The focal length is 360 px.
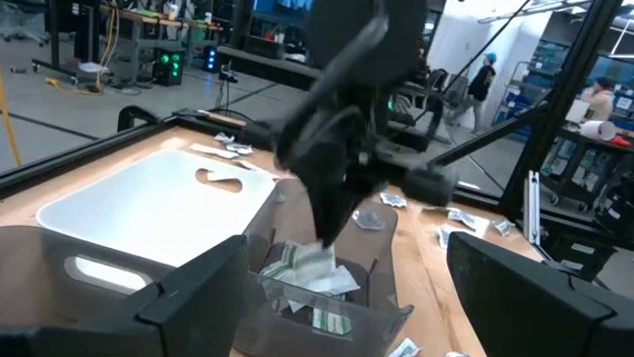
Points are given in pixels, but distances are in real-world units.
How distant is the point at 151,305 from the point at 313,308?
188mm

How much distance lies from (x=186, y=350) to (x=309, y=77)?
1.09 m

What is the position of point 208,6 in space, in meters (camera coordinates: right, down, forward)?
(-1.335, -2.119, 4.408)

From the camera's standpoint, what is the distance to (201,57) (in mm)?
4684

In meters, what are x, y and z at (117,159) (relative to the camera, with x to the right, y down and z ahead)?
(-0.294, -0.028, 0.524)

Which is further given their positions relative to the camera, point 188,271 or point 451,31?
point 451,31

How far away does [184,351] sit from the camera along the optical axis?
66mm

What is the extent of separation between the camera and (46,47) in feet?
13.56

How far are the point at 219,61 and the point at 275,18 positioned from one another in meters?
0.22

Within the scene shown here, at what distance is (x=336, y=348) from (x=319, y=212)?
0.10 meters

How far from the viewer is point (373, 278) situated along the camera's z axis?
394 mm

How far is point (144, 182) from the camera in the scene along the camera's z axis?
14.32 inches

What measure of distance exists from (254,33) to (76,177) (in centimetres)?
79.6

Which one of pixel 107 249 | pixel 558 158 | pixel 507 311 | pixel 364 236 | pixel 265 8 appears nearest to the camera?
pixel 507 311

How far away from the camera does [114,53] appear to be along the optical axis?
3775 millimetres

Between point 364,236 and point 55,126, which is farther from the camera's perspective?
point 55,126

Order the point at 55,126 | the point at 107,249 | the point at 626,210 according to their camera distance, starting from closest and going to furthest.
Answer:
the point at 107,249 < the point at 626,210 < the point at 55,126

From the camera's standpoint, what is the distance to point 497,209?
73.9 cm

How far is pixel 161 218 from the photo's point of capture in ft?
1.15

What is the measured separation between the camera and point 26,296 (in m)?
0.24

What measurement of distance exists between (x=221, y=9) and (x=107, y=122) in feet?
7.90

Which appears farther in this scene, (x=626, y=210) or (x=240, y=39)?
(x=240, y=39)

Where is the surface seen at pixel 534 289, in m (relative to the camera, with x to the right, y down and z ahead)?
(0.042, 0.022, 0.070)
